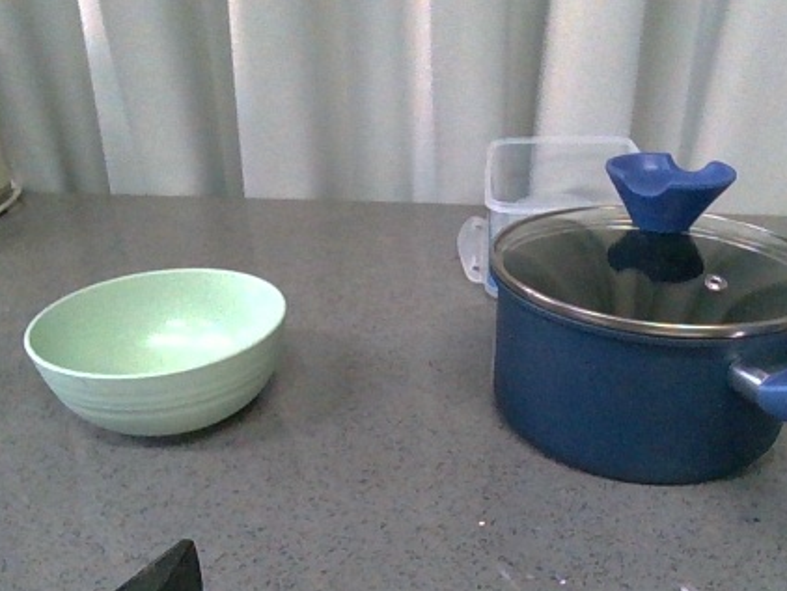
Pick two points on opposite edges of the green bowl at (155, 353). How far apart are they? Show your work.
Physical size ≈ 12.3 cm
Opposite edges: (28, 352), (276, 352)
Size in the image = 276 − 28 = 248 px
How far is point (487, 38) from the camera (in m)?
0.678
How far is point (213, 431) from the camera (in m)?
0.403
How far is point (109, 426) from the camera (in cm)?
37.4
